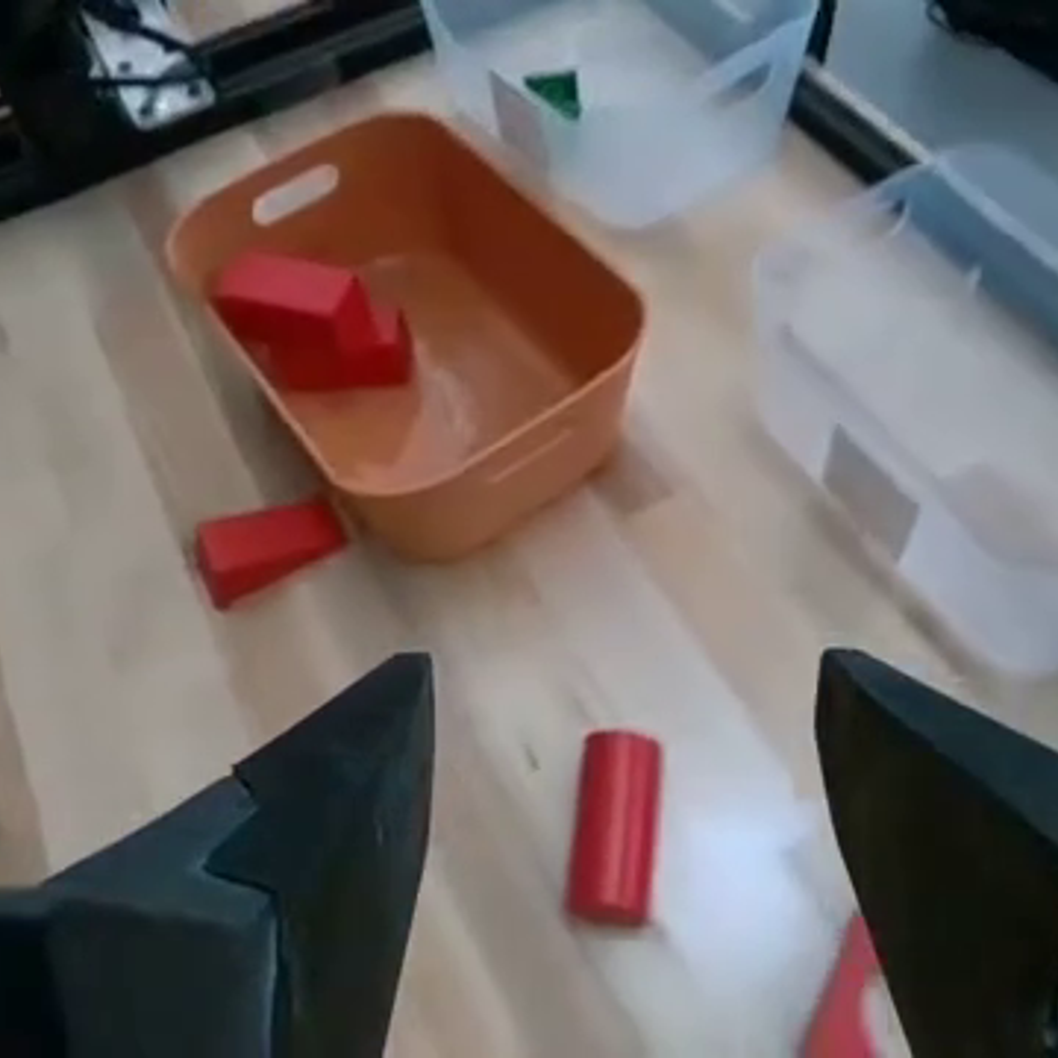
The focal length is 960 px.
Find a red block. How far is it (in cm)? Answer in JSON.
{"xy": [615, 824], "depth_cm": 32.4}
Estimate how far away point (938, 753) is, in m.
0.077
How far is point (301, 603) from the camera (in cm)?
41.4
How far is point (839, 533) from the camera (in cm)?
40.6
